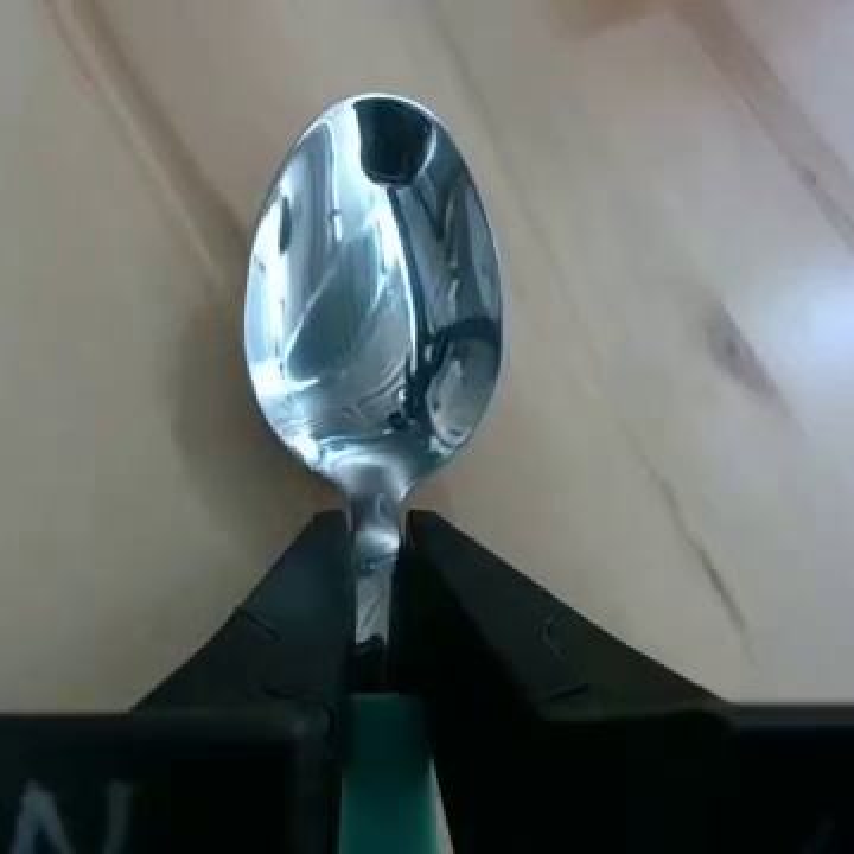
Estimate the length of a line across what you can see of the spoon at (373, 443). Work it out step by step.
Actual size ≈ 7.5 cm
Edges: (373, 96), (373, 636)
Size in the image = 636 - 96 = 540 px
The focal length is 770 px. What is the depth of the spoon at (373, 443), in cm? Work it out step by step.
Depth = focal length · actual size / size in the image = 770 · 7.5 / 540 = 10.7 cm
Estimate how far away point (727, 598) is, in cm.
12.3
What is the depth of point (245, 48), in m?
0.14
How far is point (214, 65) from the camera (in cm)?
13.6
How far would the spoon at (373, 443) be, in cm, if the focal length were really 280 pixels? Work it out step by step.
Depth = focal length · actual size / size in the image = 280 · 7.5 / 540 = 3.9 cm
